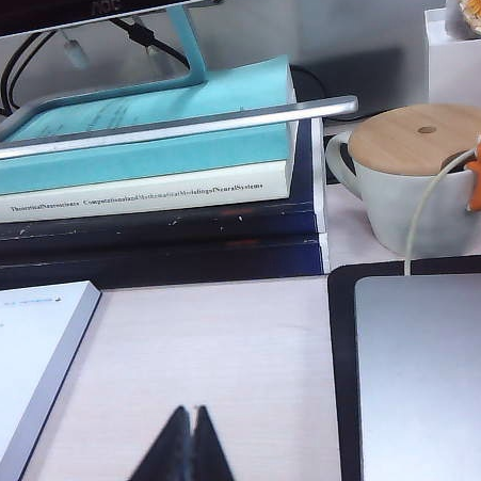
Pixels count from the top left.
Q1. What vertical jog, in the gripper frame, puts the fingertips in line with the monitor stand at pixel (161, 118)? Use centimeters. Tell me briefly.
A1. The gripper should go 5 centimeters down.

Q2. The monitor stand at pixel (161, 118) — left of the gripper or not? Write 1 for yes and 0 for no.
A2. 1

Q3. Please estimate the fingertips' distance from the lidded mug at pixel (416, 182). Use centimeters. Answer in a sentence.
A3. The lidded mug at pixel (416, 182) is located 24 centimeters from the end effector's fingertips.

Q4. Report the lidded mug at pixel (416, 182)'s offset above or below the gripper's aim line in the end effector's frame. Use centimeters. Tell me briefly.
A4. It's 5 centimeters down in the gripper's frame.

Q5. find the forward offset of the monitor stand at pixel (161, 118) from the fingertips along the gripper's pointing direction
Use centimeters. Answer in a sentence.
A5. For the fingertips to be even with the monitor stand at pixel (161, 118), the arm must advance 32 centimeters.

